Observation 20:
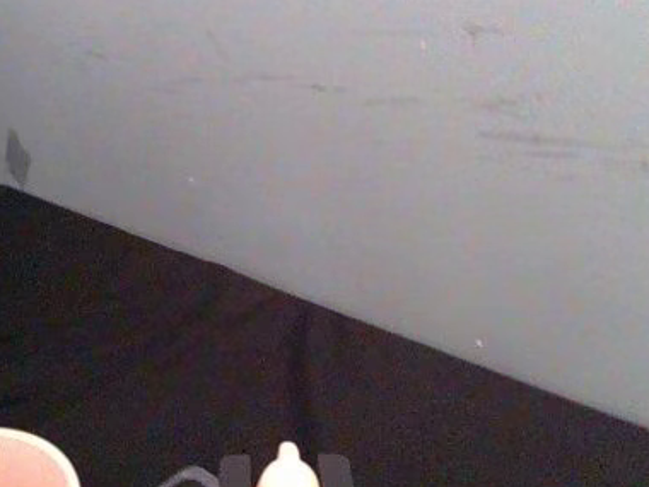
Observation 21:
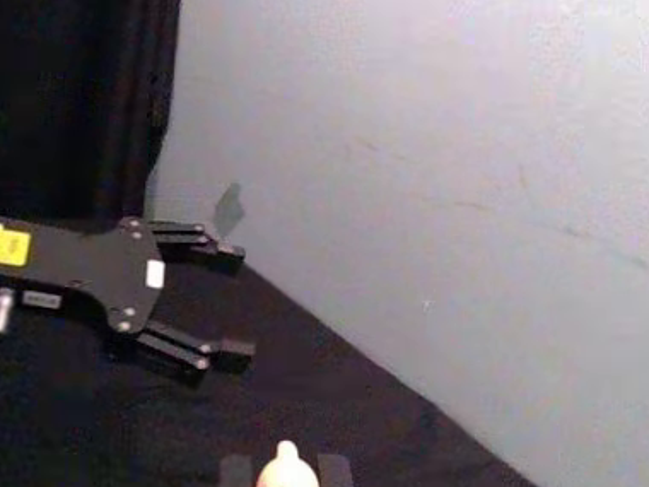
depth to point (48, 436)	410 mm
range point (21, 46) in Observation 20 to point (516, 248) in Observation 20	577 mm
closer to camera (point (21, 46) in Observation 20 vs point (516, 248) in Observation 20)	Point (516, 248) in Observation 20
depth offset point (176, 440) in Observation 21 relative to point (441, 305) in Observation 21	-135 mm
